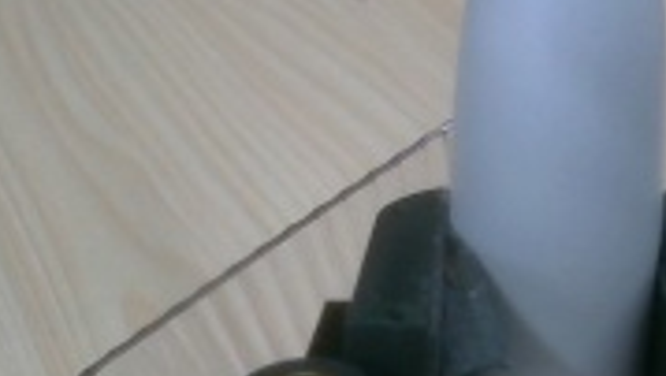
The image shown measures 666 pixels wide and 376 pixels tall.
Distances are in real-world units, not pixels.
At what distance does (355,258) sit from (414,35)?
0.403 ft

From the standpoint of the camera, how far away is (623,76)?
0.080 m

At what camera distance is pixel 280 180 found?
12.37 inches

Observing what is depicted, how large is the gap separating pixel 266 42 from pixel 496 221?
294mm

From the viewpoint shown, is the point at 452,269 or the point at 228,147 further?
the point at 228,147

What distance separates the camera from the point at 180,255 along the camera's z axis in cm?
29.7

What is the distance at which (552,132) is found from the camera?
3.22 inches

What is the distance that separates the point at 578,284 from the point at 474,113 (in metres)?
0.022

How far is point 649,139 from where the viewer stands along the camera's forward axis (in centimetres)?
8.3

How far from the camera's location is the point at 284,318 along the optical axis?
0.895 feet

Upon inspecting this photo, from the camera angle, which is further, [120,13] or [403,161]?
[120,13]

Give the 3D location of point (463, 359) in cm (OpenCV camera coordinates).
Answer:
(1.4, 1.8, 8.6)

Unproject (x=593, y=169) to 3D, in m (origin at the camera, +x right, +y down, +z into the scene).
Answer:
(0.027, -0.002, 0.082)

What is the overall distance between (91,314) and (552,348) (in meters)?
0.225

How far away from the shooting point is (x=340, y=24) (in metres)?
0.372

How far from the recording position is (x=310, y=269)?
0.284 metres

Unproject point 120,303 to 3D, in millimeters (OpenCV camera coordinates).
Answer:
(-69, 39, 287)

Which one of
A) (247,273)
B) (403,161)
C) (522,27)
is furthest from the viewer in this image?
(403,161)

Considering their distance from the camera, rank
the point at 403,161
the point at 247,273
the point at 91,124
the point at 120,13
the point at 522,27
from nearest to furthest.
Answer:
1. the point at 522,27
2. the point at 247,273
3. the point at 403,161
4. the point at 91,124
5. the point at 120,13

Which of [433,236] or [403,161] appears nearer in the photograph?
[433,236]

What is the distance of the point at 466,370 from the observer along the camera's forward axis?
86 millimetres
